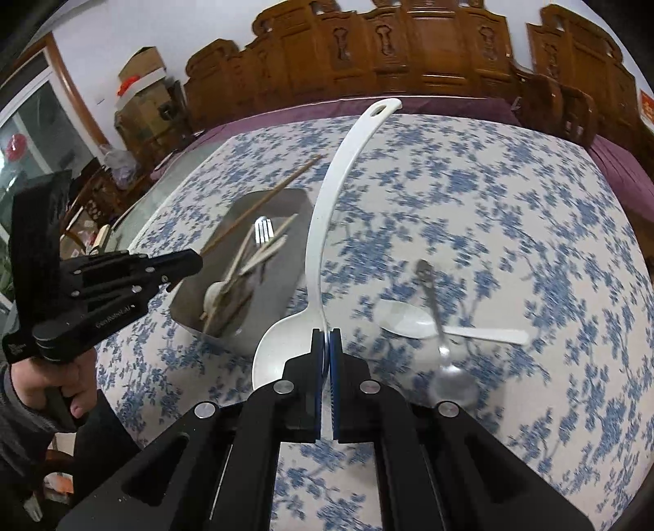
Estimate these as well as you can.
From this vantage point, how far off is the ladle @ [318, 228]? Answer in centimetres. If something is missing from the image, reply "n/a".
Roughly 9.9 centimetres.
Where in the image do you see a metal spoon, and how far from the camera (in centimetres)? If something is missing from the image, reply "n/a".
[445, 360], 19.7 centimetres
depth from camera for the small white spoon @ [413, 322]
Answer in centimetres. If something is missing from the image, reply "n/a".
Close to 22.1 centimetres.
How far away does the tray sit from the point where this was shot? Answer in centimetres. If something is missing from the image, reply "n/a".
It's 26.4 centimetres away.
